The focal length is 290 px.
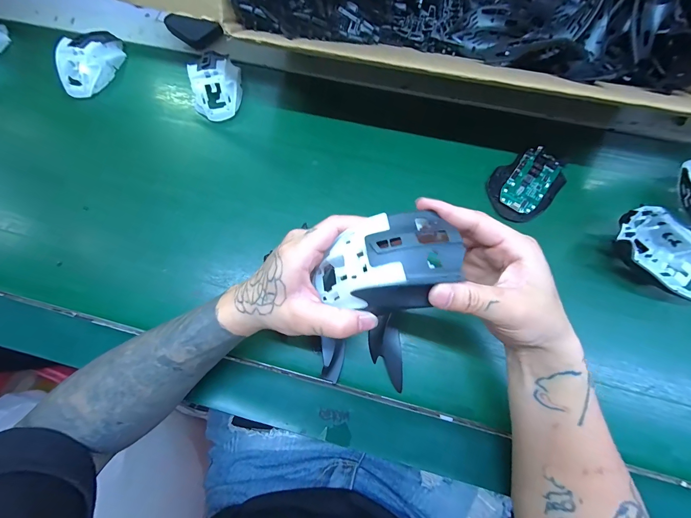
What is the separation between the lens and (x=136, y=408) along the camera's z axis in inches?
9.93

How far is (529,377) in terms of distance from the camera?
0.766 ft

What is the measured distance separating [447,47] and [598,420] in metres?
0.417

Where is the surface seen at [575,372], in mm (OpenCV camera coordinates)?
(167, 83, 213)

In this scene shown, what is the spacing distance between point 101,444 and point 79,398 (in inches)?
1.81

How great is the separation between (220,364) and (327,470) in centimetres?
20.6

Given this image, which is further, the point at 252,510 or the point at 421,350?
the point at 252,510

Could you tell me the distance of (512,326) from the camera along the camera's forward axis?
0.640 feet

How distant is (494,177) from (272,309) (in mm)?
321

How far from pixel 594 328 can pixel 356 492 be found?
34.8cm

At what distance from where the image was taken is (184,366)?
25.3 cm

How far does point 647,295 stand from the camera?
1.059 ft

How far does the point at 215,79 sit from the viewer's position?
40.0cm

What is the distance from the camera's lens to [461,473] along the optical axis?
0.940 feet

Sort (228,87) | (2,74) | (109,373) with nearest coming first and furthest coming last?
(109,373)
(228,87)
(2,74)

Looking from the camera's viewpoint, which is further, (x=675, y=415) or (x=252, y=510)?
(x=252, y=510)

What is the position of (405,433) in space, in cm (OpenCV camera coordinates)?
(6.1, 17.7, 29.6)

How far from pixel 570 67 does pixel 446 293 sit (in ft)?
1.025

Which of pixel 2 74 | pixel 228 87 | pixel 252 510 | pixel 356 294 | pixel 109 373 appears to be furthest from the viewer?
pixel 2 74

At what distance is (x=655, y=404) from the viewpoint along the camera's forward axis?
29.9cm

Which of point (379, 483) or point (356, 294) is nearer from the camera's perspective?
point (356, 294)

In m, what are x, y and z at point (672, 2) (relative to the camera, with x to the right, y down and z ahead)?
(0.324, -0.254, 0.290)

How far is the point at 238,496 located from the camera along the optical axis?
0.382 m
